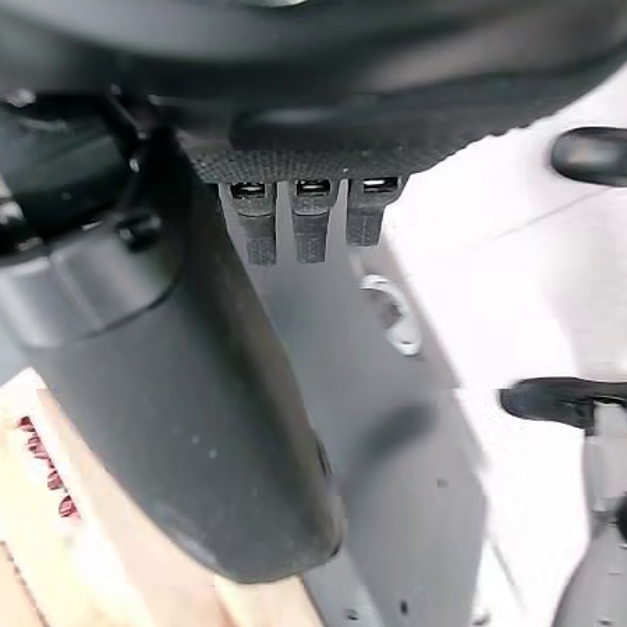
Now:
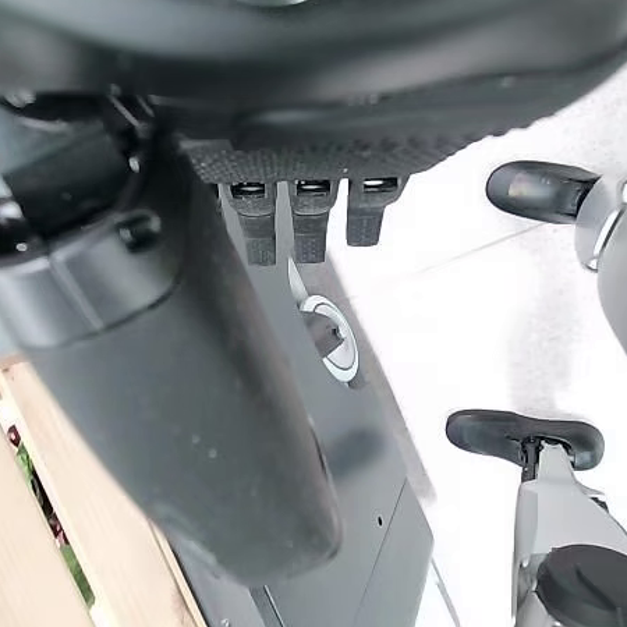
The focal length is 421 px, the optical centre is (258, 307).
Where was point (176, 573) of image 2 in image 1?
hidden
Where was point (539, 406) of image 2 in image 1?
[605, 369]
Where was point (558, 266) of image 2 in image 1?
[621, 231]
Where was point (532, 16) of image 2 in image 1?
on the gripper
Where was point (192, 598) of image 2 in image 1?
hidden
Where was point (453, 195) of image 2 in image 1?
[510, 167]
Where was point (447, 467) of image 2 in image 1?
[512, 436]
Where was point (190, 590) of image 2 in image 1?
hidden
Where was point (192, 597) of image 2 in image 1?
hidden
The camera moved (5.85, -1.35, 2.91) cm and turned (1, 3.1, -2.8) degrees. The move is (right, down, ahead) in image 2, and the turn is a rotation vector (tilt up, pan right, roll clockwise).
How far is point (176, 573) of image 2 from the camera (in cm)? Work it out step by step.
Match in image 1: hidden, so can't triangulate
Depth by eye: about 33.3 cm
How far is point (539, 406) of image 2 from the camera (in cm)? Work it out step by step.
Match in image 1: (605, 369)
Lens distortion: small
Corrected for the turn = (605, 369) rotated by (-1, -3.1, 2.8) degrees = (566, 390)
Shift in x = 566 - 539 = 27 px
Pixels from centre = 566 - 258 = 308 px
Depth = (focal length * move right - pixels from centre * move ahead) / shift = (421 * 5.85 - 308 * 2.91) / 27 = (2462.85 - 896.28) / 27 = 1566.57 / 27 = 58.0 cm
